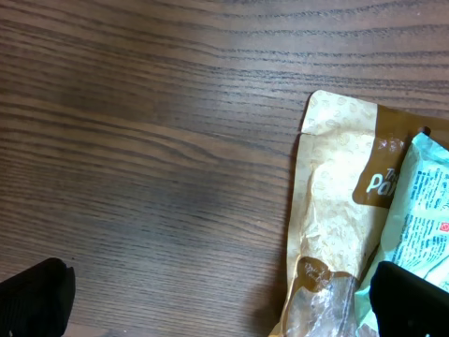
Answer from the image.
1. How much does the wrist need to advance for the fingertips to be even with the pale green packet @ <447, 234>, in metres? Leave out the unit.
0.070
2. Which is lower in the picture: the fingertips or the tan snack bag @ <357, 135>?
The fingertips
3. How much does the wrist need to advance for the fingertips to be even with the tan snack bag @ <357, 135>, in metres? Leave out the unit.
0.107
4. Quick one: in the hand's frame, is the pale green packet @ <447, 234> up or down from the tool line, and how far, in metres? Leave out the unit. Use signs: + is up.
-0.039
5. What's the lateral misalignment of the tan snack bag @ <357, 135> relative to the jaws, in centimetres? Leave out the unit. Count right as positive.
+8.9
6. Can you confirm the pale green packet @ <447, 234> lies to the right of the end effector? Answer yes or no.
Yes
